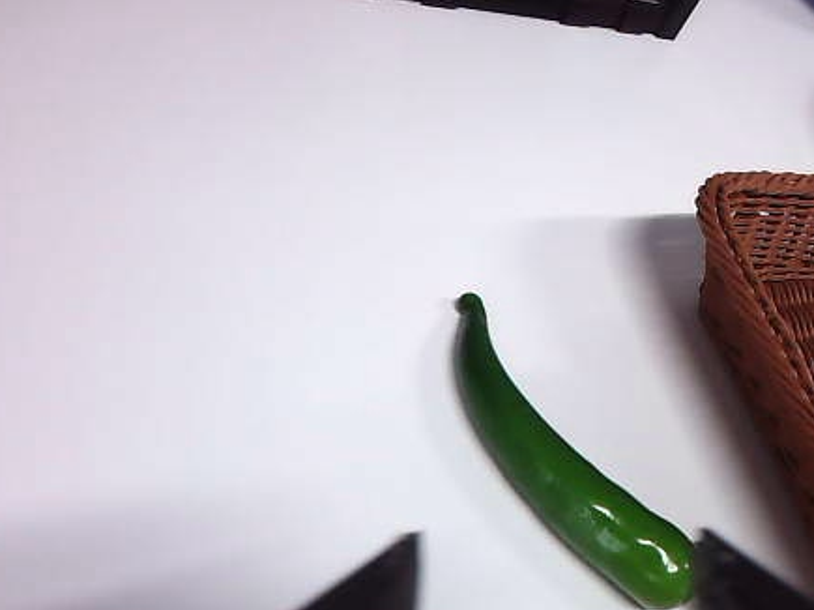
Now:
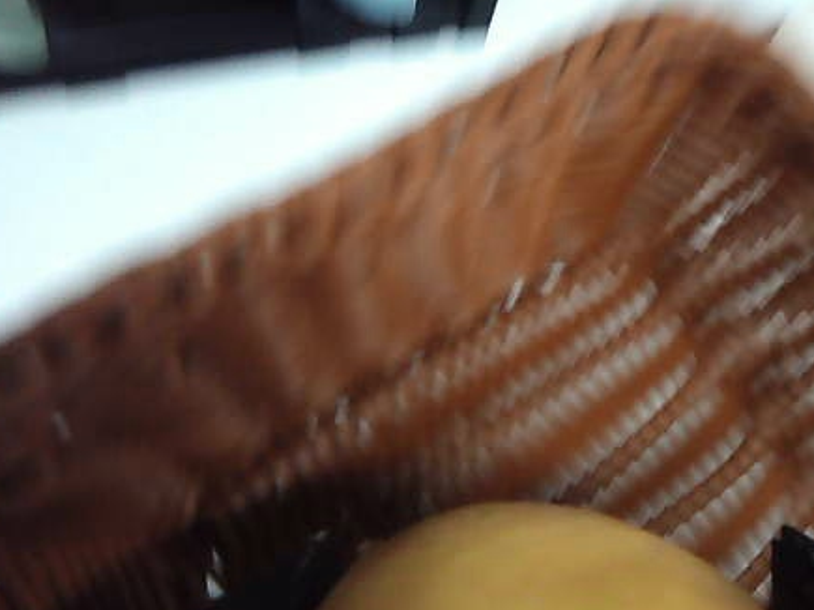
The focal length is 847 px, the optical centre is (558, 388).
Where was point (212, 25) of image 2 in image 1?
out of view
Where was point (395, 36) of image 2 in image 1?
[622, 28]
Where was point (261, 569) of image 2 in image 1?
on the gripper
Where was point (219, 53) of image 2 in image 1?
[516, 8]
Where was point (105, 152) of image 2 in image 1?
[443, 50]
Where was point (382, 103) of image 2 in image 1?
[613, 68]
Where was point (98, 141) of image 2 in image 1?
[437, 42]
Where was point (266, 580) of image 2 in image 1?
on the gripper
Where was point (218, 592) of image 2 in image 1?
on the gripper
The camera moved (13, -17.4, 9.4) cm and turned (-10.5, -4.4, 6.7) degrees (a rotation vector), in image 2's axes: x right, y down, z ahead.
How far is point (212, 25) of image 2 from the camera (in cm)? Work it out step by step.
In image 1: out of view, so can't triangulate
Estimated depth ≈ 37.5 cm
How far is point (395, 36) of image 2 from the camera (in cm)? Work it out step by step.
In image 1: (622, 28)
Lens distortion: small
Without the rotation = (622, 28) rotated by (10.5, 4.4, -6.7) degrees = (641, -186)
Shift in x = 641 - 395 = 246 px
Pixels from centre = 641 - 558 = 83 px
Depth = (focal length × move right - pixels from centre × move ahead) / shift = (847 × 13 - 83 × 9.4) / 246 = (11011 - 780.2) / 246 = 10230.8 / 246 = 41.6 cm
